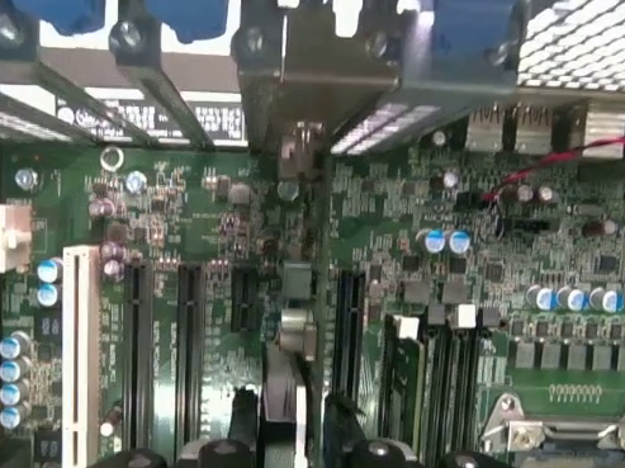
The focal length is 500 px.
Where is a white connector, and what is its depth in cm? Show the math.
Pixel: (80, 338)
Edge pixels: (63, 360), (99, 360)
Size in the image = 99 - 63 = 36 px
Physical size ~ 1.4 cm
Depth = focal length * physical size / size in the image = 500 * 1.4 / 36 = 19.4 cm
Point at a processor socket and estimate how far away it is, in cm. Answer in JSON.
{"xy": [568, 434], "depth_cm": 20.1}
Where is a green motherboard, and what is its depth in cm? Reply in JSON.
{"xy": [208, 217], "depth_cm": 19.3}
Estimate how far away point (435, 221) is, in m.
0.195
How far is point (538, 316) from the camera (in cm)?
19.9
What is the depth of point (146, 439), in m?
0.198
